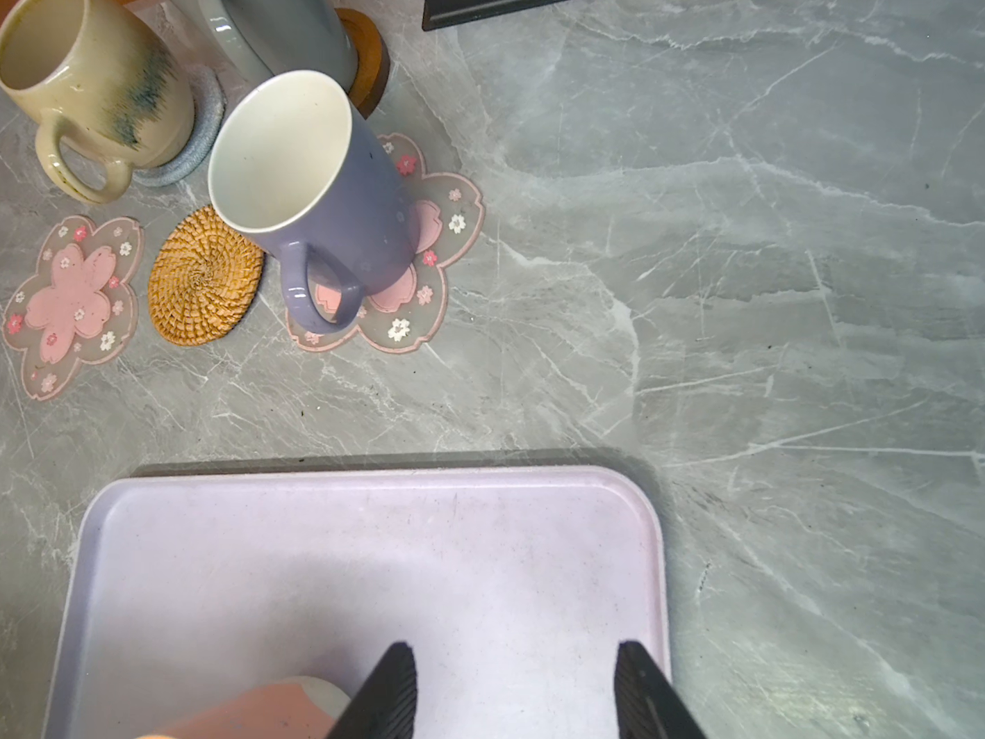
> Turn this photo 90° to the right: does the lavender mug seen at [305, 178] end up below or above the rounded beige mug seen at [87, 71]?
Below
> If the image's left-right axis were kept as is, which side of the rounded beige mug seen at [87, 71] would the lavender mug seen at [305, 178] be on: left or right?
Right
